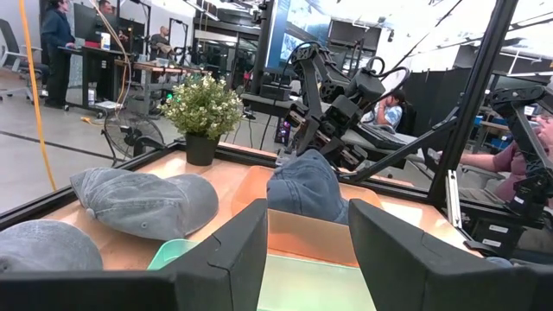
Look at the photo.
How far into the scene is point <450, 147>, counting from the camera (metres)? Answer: 0.72
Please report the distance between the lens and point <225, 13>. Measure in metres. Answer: 5.08
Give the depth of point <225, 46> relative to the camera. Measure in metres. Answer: 5.11
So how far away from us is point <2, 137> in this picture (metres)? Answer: 2.94
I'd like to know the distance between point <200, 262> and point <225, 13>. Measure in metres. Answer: 5.77
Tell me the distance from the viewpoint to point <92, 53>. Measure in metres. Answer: 4.13
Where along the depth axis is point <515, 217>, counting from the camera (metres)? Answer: 0.74
